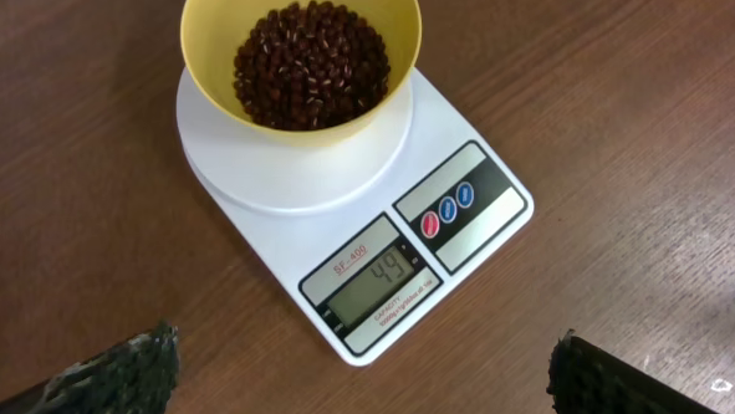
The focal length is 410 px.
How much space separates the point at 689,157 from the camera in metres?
0.275

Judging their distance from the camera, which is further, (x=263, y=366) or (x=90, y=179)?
(x=90, y=179)

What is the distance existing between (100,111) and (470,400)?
312mm

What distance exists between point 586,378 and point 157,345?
3.62 inches

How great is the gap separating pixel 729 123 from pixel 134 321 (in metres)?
0.423

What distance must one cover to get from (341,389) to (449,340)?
2.84 inches

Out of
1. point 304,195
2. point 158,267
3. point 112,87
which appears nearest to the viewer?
point 304,195

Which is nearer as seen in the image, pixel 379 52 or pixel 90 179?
pixel 379 52

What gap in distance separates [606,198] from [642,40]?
129mm

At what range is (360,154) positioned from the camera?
0.237 m

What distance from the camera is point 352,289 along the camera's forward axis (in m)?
0.235

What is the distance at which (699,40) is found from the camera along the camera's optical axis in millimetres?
297

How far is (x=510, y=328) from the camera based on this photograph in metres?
0.249

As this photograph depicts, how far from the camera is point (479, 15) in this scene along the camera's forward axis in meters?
0.301

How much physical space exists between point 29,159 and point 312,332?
22.6 centimetres

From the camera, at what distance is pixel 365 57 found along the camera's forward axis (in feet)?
0.782

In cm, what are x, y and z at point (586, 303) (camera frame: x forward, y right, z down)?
(25.3, 13.9, 6.2)

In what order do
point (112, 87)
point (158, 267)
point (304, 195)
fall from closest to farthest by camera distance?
point (304, 195)
point (158, 267)
point (112, 87)

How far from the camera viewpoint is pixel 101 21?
0.299 meters

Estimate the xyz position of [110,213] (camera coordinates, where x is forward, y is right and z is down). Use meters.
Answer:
(0.265, -0.169, 0.004)

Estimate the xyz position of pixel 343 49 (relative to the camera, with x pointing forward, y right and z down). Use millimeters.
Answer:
(235, -14, -92)

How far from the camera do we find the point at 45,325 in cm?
24.8

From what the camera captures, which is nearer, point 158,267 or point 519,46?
point 158,267
